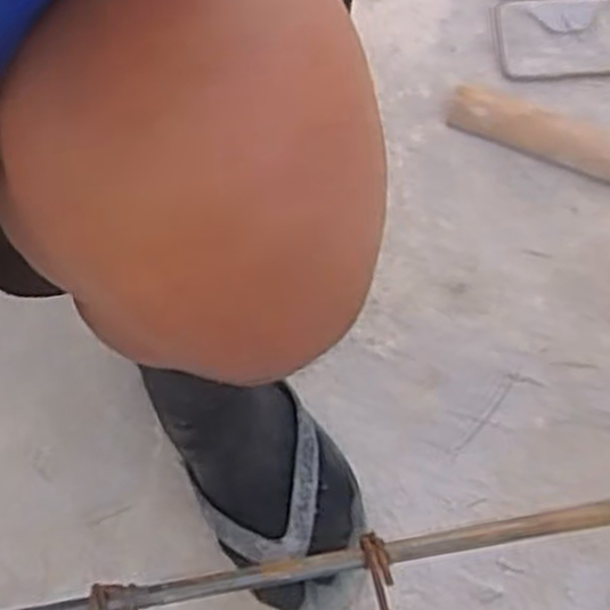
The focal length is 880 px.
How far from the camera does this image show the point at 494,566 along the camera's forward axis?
0.71 m

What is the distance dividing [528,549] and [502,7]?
0.47 meters

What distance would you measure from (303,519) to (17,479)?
0.737 feet

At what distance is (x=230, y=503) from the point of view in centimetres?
64.8

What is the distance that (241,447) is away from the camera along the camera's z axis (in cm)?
64.4

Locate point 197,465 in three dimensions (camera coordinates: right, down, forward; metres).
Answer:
(-0.080, 0.114, 0.655)

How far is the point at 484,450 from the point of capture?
2.381 ft

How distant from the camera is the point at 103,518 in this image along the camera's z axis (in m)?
0.69

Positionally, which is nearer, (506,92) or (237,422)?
(237,422)

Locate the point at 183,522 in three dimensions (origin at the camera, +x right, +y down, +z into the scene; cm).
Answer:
(-9.6, 16.4, 69.7)

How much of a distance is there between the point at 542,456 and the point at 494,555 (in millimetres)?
83

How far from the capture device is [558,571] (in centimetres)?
70.5

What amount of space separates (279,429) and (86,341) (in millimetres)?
182

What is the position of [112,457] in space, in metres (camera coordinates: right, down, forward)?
(-0.154, 0.119, 0.708)

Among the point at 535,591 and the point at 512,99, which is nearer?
the point at 535,591

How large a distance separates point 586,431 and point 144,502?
1.159 ft

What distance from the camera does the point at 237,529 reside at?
647 mm

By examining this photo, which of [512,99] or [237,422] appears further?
[512,99]

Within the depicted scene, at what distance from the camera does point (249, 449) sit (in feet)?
2.11

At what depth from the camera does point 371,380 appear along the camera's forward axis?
0.74 m

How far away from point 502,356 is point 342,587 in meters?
0.23
